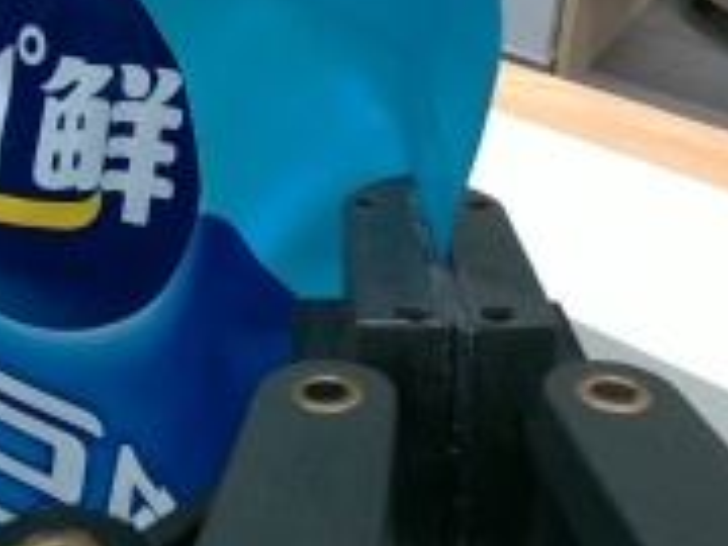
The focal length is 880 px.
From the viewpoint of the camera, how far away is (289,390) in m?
0.072

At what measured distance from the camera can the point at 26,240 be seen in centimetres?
16.4

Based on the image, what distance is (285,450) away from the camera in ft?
0.212

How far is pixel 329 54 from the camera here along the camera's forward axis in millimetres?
111

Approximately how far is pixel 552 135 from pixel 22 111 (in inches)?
15.83

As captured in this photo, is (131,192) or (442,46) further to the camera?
(131,192)

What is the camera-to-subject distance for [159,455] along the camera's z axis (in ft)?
0.556

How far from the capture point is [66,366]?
0.566 ft

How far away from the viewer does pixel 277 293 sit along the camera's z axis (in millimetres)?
139

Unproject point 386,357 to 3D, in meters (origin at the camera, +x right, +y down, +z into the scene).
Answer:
(0.002, 0.007, 0.079)

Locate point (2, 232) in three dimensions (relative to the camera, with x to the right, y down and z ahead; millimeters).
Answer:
(-69, -8, 166)

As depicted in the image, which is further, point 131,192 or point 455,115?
point 131,192

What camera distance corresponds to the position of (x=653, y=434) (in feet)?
0.215

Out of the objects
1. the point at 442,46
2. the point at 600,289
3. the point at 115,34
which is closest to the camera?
the point at 442,46

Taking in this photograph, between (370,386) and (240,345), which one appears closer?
(370,386)

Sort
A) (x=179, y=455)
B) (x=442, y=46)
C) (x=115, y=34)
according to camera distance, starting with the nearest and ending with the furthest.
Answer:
1. (x=442, y=46)
2. (x=115, y=34)
3. (x=179, y=455)

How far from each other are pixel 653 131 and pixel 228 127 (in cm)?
46.7

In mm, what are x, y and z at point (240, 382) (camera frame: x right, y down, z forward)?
(-21, 19, 153)

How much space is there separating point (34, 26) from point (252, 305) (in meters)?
0.062

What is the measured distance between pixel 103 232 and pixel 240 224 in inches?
1.28

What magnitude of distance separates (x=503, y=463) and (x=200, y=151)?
73mm

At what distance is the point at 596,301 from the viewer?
410 mm

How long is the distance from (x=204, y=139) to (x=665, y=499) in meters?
0.092
